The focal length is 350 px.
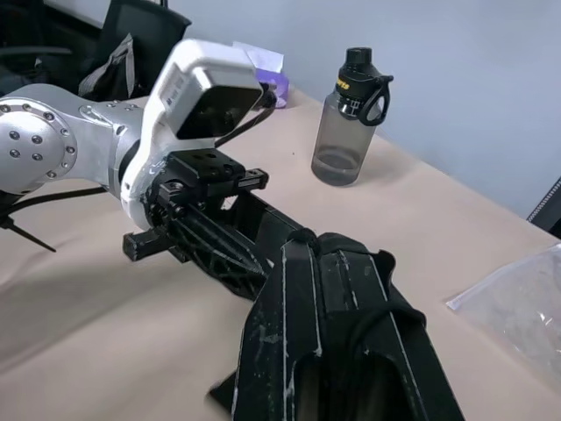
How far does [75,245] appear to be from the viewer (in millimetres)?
392

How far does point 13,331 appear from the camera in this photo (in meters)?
0.309

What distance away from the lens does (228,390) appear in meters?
0.301

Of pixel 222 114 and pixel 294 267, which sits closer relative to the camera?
pixel 294 267

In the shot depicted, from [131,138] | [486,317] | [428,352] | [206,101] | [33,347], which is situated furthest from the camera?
[486,317]

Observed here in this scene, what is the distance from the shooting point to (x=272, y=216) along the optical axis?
191mm

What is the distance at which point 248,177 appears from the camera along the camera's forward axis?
0.210 meters

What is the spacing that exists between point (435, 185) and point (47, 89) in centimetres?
57.8

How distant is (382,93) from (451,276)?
0.857 ft

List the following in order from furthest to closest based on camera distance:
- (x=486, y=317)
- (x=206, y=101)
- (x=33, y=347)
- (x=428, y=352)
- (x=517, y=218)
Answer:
(x=517, y=218) → (x=486, y=317) → (x=33, y=347) → (x=206, y=101) → (x=428, y=352)

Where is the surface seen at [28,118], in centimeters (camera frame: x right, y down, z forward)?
(-15.3, -5.8, 20.7)

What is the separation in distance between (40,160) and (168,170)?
0.096m

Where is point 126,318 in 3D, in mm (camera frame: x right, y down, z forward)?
(-150, 105, 337)

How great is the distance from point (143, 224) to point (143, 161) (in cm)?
4.0

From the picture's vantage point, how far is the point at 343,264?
77 mm

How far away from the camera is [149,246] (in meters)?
0.191

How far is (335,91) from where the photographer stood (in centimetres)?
50.9

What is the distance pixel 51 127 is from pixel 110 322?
20.0cm

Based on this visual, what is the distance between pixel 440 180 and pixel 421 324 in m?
0.630

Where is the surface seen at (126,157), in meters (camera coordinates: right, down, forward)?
(-0.099, -0.036, 0.223)

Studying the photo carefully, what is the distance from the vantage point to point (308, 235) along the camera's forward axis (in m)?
0.088

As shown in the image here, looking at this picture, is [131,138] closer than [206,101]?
No

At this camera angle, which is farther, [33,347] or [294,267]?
[33,347]
